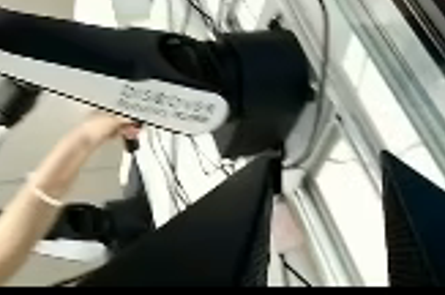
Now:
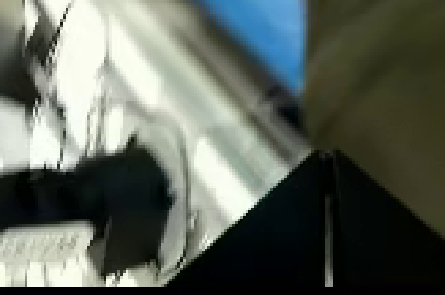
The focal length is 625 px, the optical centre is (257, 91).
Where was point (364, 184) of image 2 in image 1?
on the gripper
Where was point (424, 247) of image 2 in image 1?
on the gripper
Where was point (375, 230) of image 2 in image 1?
on the gripper
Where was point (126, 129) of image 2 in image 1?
[266, 11]
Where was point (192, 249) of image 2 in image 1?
[323, 151]
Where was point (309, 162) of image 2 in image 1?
on the gripper
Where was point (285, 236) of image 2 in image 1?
on the gripper
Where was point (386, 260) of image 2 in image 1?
on the gripper
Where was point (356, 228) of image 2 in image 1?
on the gripper
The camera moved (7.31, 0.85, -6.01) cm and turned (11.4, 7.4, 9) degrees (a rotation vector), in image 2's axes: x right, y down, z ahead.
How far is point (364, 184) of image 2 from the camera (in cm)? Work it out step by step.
Same point in image 1: it moves with the camera, so can't triangulate
Depth ~ 14.1 cm
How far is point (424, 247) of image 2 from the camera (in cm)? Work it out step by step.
Same point in image 1: it moves with the camera, so can't triangulate
Depth ~ 11.1 cm
